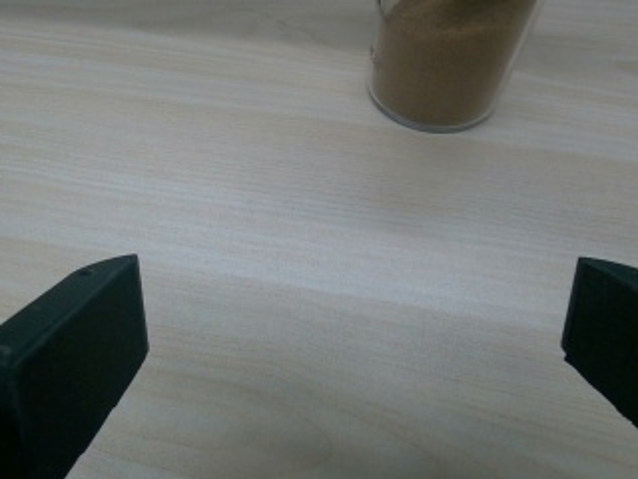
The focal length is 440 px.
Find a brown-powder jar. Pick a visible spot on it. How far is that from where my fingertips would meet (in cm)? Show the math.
Where the fingertips would meet: at (346, 264), depth ≈ 11.2 cm
Brown-powder jar: at (449, 40), depth ≈ 16.2 cm
Forward = object depth - fingertip depth = 16.2 - 11.2 = 5.0 cm
Right of the fingertips ≈ 4.3 cm
Down from the fingertips ≈ -8.1 cm
Total distance = √(forward² + right² + down²) = √(5.0² + 4.3² + (-8.1)²) = 10.4 cm
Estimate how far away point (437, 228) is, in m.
0.168
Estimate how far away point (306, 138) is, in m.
0.195
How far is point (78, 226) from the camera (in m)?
0.168
